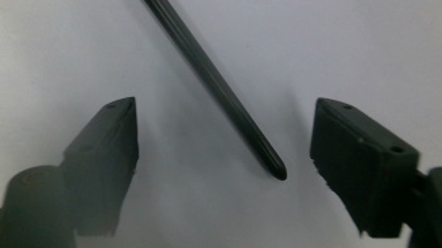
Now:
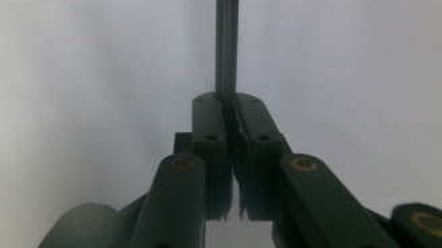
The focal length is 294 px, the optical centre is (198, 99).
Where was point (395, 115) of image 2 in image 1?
[392, 81]
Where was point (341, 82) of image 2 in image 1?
[337, 42]
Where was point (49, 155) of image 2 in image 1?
[2, 114]
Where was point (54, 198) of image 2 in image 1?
[10, 162]
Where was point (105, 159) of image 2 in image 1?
[68, 120]
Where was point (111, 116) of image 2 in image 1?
[74, 71]
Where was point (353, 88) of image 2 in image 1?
[350, 49]
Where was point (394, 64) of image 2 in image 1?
[397, 23]
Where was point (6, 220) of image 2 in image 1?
out of view
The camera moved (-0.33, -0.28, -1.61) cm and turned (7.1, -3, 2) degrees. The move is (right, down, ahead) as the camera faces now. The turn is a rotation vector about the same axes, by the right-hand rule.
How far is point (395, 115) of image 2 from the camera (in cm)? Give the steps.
Match in image 1: (392, 81)
Lens distortion: small
Corrected for the turn = (392, 81) rotated by (-7.1, 3, -2) degrees = (414, 110)
Disparity in x = 414 − 395 = 19 px
Pixels from centre = 414 − 198 = 216 px
Depth = (focal length × move right − pixels from centre × move ahead) / disparity = (294 × (-0.33) − 216 × (-1.61)) / 19 = (-97.02 − (-347.76)) / 19 = 250.74 / 19 = 13.2 cm
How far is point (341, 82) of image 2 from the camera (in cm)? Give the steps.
Match in image 1: (337, 42)
Lens distortion: small
Corrected for the turn = (337, 42) rotated by (-7.1, 3, -2) degrees = (352, 73)
Disparity in x = 352 − 341 = 11 px
Pixels from centre = 352 − 198 = 154 px
Depth = (focal length × move right − pixels from centre × move ahead) / disparity = (294 × (-0.33) − 154 × (-1.61)) / 11 = (-97.02 − (-247.94)) / 11 = 150.92 / 11 = 13.7 cm
